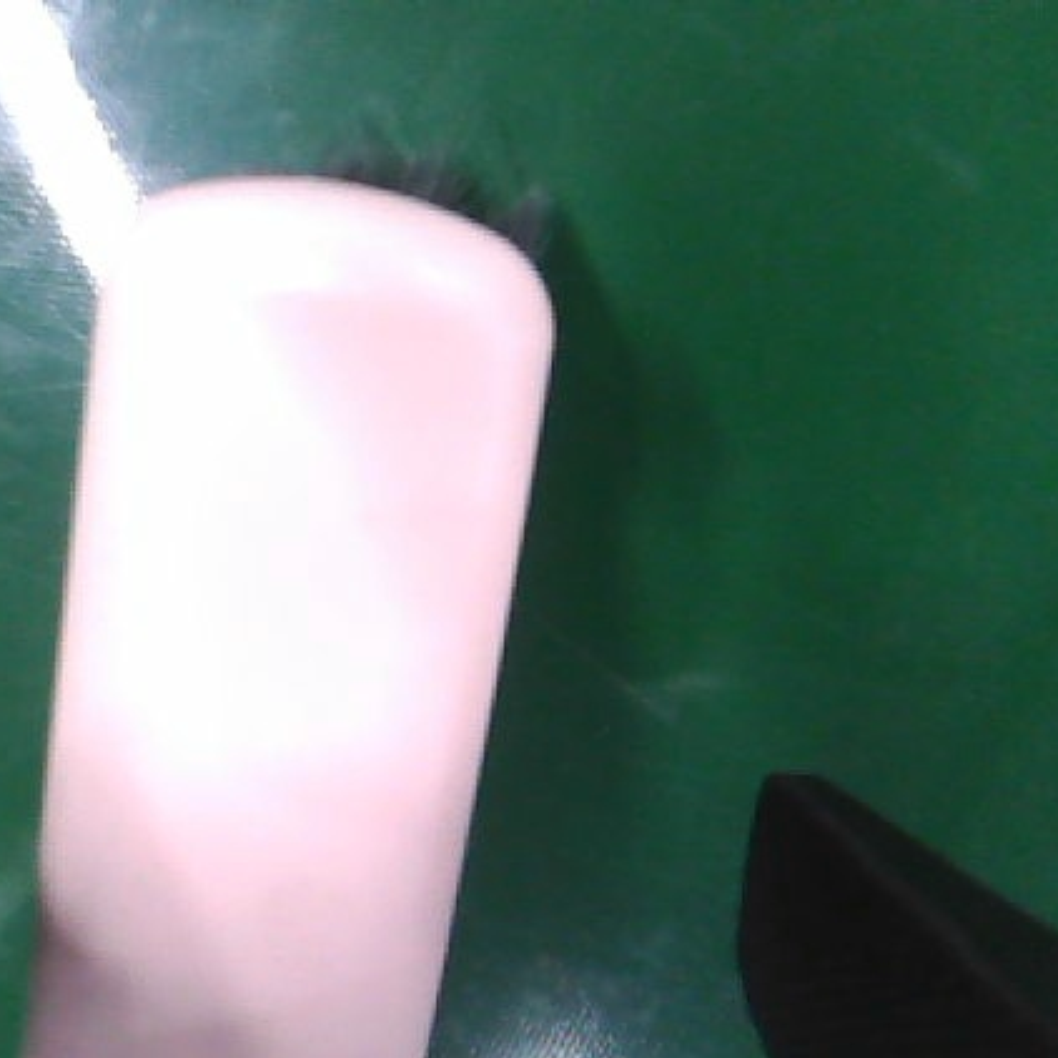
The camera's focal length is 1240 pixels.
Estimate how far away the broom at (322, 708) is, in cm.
11.1
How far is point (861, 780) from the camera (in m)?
0.164
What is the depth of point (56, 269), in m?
0.155
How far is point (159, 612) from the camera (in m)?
0.103
